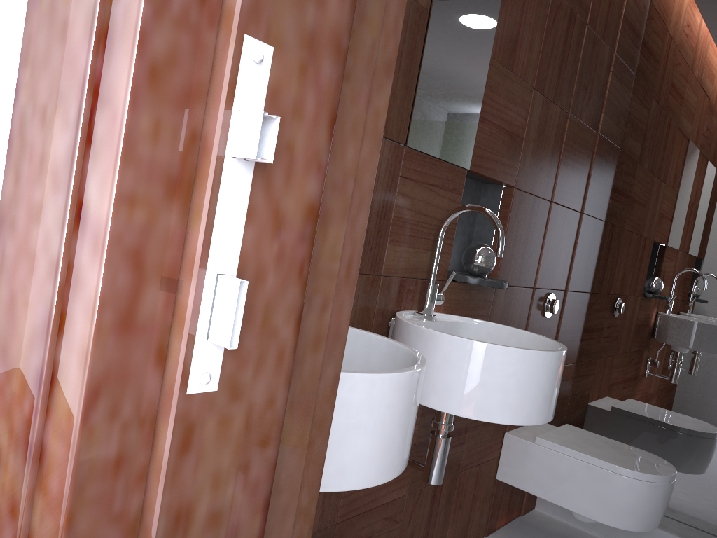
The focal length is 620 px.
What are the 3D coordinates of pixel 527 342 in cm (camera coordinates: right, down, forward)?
(44, 19, 163)

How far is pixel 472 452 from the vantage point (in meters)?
2.10

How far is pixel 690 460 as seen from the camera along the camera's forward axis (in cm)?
246

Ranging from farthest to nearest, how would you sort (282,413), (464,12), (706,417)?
(706,417)
(464,12)
(282,413)

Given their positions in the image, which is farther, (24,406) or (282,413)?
(282,413)

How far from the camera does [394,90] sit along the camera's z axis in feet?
4.66

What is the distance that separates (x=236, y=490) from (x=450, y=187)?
1487mm

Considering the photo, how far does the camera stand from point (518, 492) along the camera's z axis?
2.50m

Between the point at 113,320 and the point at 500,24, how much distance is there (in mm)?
1748

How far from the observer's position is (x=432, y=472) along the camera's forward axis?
5.07 ft

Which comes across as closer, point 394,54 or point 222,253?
point 222,253

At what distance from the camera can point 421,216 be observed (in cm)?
160

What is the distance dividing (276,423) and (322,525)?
1351 mm

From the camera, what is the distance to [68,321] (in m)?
0.22

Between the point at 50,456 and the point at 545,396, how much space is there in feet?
4.17

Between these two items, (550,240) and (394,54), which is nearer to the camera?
(394,54)

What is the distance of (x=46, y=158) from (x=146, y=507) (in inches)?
5.5

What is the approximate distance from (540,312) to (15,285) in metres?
2.26

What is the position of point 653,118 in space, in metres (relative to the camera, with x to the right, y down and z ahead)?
(1.24, -0.64, 2.62)

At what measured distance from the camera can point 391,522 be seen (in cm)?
177

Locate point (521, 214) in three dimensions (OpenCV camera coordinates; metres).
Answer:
(0.54, -0.18, 2.06)

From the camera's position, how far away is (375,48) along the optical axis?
0.33 meters

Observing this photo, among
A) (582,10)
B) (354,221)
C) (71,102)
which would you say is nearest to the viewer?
(71,102)
